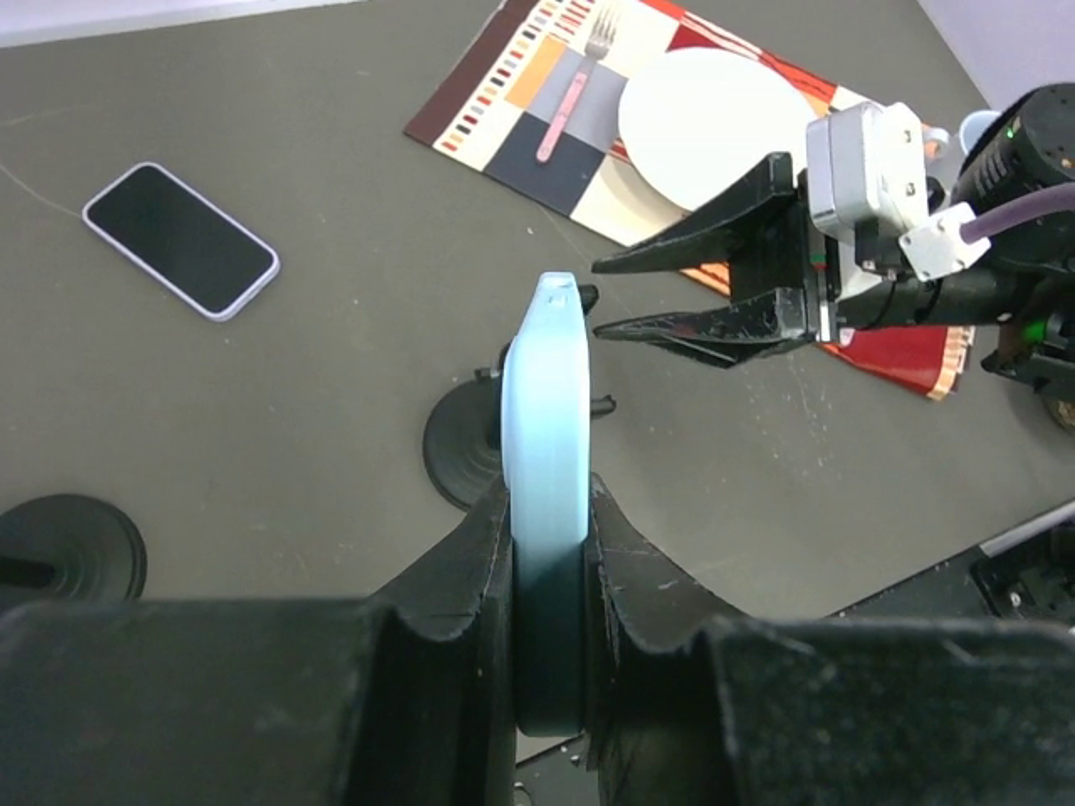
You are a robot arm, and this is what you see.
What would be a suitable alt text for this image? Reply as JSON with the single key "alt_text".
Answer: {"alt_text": "A black gripper holds a light blue object above a grey table with a phone and a place setting, while a second robot gripper reaches in from the right."}
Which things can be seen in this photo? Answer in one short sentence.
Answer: A phone, a fork, a white plate, a patterned placemat, a light blue object, round black bases and black robot grippers are in view.
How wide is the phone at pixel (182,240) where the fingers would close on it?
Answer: 7.7 centimeters
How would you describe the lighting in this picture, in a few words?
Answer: Bright and fairly even
